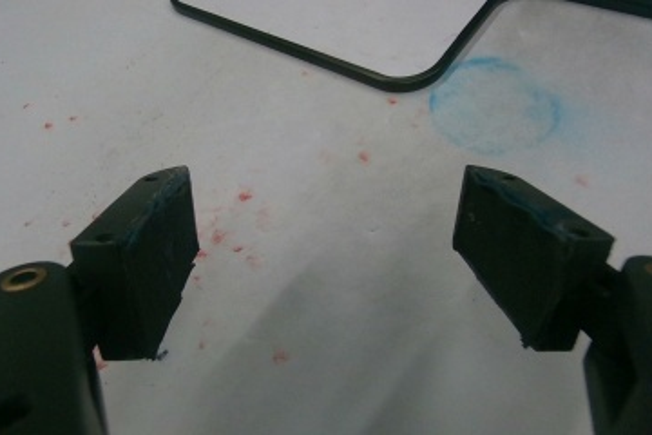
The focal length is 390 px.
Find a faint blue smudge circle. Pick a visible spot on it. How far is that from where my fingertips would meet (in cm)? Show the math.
Where the fingertips would meet: pixel (323, 200), depth ≈ 10.8 cm
Faint blue smudge circle: pixel (491, 102), depth ≈ 14.8 cm
Forward = object depth - fingertip depth = 14.8 - 10.8 = 4.0 cm
Right of the fingertips ≈ 6.5 cm
Down from the fingertips ≈ -3.9 cm
Straight-line distance = sqrt(forward^2 + right^2 + down^2) = sqrt(4.0^2 + 6.5^2 + (-3.9)^2) = 8.6 cm
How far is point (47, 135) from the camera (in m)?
0.18
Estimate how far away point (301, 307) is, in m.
0.12
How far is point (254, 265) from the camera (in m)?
0.13
